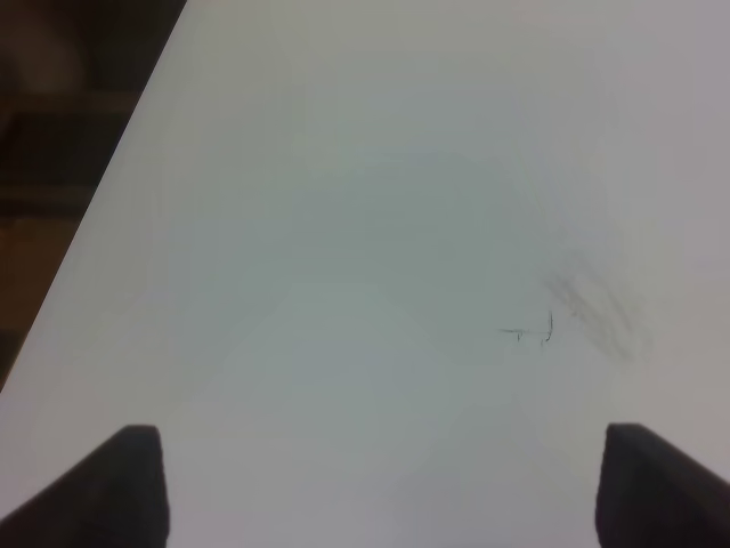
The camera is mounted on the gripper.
Operator: What distance separates the point at (184, 450) from the camera, in centimeters? Round it. Return JSON.
Robot: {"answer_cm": 37}
Operator: How far off is the point at (291, 146) from whoever took this picture, in centimeters? Round it. Return JSON.
Robot: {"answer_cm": 50}
Operator: Find the real distance, not the image one, between the point at (266, 19) and the point at (291, 146). (in centimeters) Round it. Return JSON.
Robot: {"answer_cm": 15}
Operator: Does the point at (381, 361) or the point at (71, 248) sit farther from the camera? Return JSON.
Robot: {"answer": "point at (71, 248)"}
Operator: The point at (414, 355) is it farther from camera than the point at (266, 19)? Return JSON.
Robot: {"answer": false}
Operator: How far is the point at (457, 391) from me, looking through this camera, in centimeters? Round it. Return JSON.
Robot: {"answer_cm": 38}
Operator: Compute the norm of the vector from the point at (457, 391) to the point at (71, 248). (in centimeters) Round it. Return JSON.
Robot: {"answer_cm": 27}
